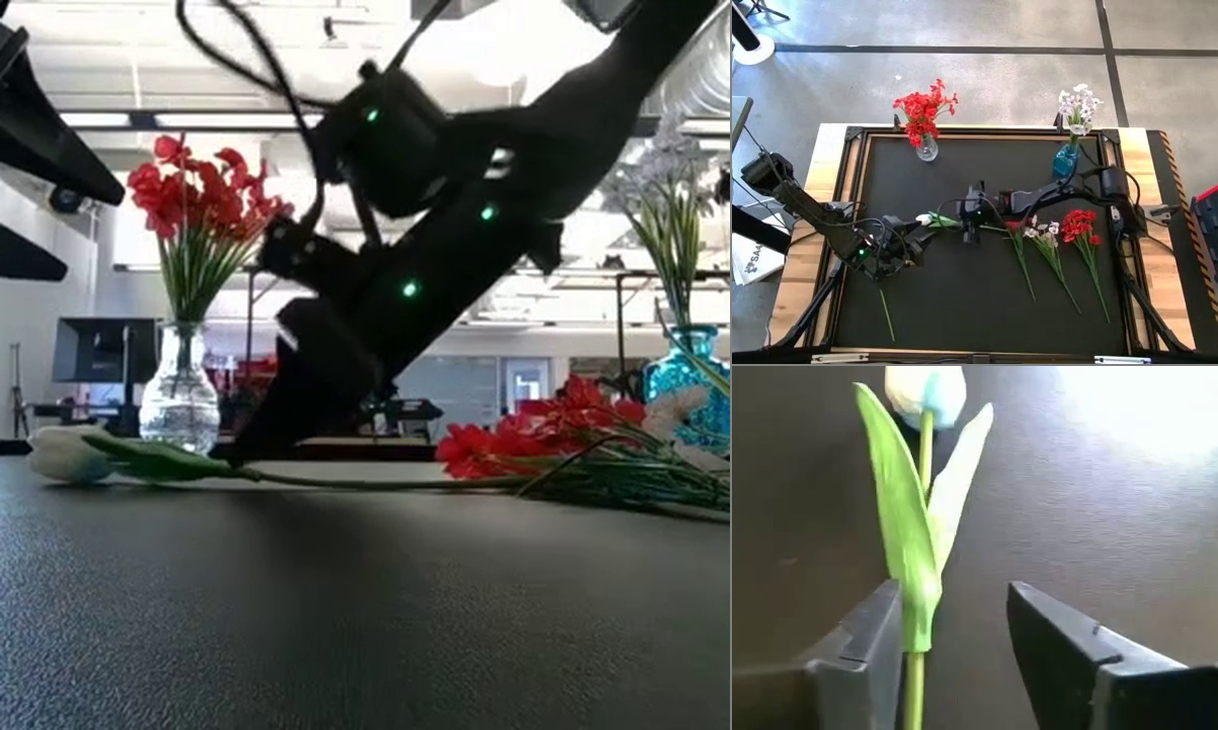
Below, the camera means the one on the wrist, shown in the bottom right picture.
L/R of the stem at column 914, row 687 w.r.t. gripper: Left.
